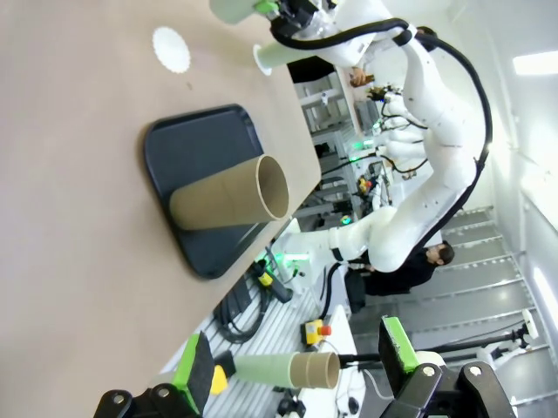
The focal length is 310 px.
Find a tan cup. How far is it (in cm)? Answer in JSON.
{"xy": [247, 193], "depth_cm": 35.8}
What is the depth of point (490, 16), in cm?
257.2
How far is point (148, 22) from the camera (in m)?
0.40
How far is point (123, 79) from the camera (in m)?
0.36
